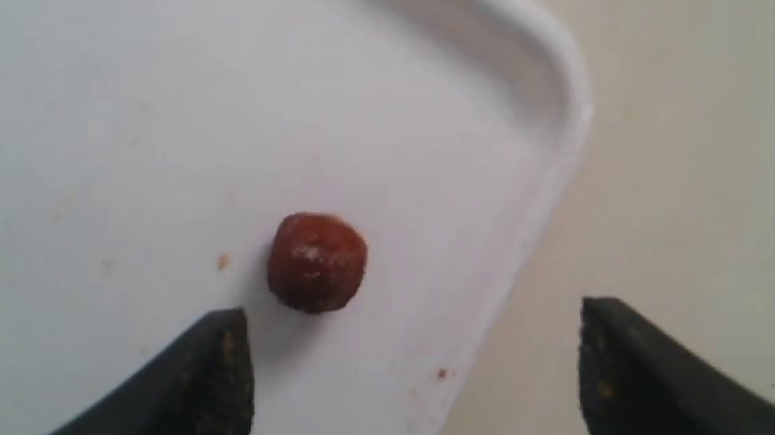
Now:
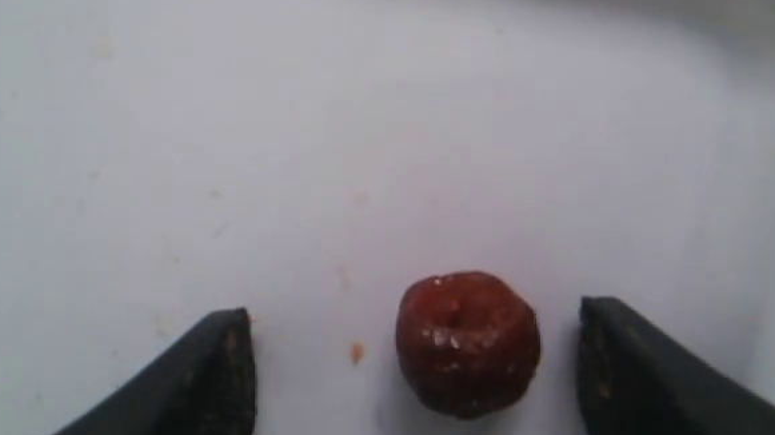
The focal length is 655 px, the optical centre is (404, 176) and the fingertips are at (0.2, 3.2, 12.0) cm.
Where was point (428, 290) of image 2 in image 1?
[303, 220]
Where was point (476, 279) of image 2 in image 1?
[333, 220]
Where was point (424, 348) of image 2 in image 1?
[297, 258]
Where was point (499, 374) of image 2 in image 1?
[343, 283]
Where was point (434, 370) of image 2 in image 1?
[302, 275]
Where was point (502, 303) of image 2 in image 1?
[350, 238]
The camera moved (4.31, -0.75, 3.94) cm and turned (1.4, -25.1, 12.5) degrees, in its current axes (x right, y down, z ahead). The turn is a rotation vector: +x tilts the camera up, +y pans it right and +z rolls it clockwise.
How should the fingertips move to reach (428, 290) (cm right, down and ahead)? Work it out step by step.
In image 1: (303, 220)
Lens distortion: small
Corrected for the turn = (303, 220) rotated by (-1.4, 25.1, -12.5) degrees = (608, 227)
Disparity in x = 608 − 428 = 180 px
Pixels from centre = 608 − 404 = 204 px
Depth = (focal length × move right − pixels from centre × move ahead) ÷ disparity = (655 × 4.31 − 204 × 3.94) ÷ 180 = (2823.05 − 803.76) ÷ 180 = 2019.29 ÷ 180 = 11.2 cm
Right of the camera = (x − centre x) × depth ÷ focal length = (428 − 404) × 11.2 ÷ 655 = 0.4 cm
Down from the camera = (y − centre y) × depth ÷ focal length = (290 − 176) × 11.2 ÷ 655 = 1.9 cm
From the fingertips = (right, down, depth) − fingertips = (0.4, 1.9, 11.2) − (0.2, 3.2, 12.0) = (0.2, -1.3, -0.8) cm
Is that point where the fingertips would close? maybe
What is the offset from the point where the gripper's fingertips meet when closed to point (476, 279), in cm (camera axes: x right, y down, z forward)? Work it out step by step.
In image 1: (333, 220)
Lens distortion: small
Corrected for the turn = (333, 220) rotated by (-1.4, 25.1, -12.5) degrees = (640, 221)
Disparity in x = 640 − 476 = 164 px
Pixels from centre = 640 − 404 = 236 px
Depth = (focal length × move right − pixels from centre × move ahead) ÷ disparity = (655 × 4.31 − 236 × 3.94) ÷ 164 = (2823.05 − 929.84) ÷ 164 = 1893.21 ÷ 164 = 11.5 cm
Right of the camera = (x − centre x) × depth ÷ focal length = (476 − 404) × 11.5 ÷ 655 = 1.3 cm
Down from the camera = (y − centre y) × depth ÷ focal length = (279 − 176) × 11.5 ÷ 655 = 1.8 cm
From the fingertips = (right, down, depth) − fingertips = (1.3, 1.8, 11.5) − (0.2, 3.2, 12.0) = (1.1, -1.4, -0.5) cm
Is that point where the fingertips would close? maybe
